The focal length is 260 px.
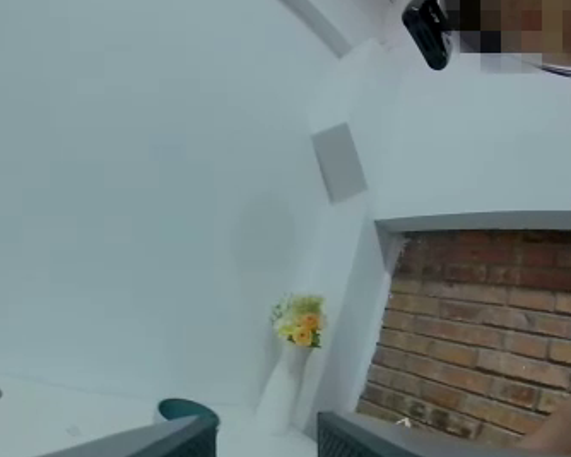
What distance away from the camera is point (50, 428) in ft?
0.762

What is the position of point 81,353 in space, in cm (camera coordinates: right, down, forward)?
(-41.4, 22.9, 38.7)

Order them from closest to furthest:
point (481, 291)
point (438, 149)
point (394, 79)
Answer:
point (481, 291) → point (438, 149) → point (394, 79)

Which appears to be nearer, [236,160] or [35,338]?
[35,338]

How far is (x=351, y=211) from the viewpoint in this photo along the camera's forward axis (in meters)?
0.771

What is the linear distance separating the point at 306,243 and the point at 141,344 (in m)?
0.524

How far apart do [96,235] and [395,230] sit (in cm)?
77.8

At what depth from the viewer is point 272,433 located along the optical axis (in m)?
0.473

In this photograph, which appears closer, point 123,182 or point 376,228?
point 123,182

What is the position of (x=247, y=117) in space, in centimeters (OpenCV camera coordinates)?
(-9.9, -30.2, 69.6)

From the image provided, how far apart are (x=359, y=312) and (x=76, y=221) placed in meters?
0.720

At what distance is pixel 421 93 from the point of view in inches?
33.42

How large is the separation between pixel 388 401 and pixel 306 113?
895 millimetres

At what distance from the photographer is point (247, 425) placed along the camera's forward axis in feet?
1.596

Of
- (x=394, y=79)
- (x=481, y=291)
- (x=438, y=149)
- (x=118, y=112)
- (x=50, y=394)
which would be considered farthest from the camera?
(x=394, y=79)

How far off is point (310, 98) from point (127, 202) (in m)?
0.653

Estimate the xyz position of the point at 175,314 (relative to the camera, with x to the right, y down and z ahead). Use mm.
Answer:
(-248, 184, 523)

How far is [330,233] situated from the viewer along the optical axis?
783 mm

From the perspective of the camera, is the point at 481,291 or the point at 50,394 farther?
the point at 481,291

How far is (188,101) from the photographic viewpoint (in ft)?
1.963

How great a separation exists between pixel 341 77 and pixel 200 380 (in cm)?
103.1

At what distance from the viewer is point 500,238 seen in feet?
1.975

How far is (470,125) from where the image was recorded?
0.662 meters
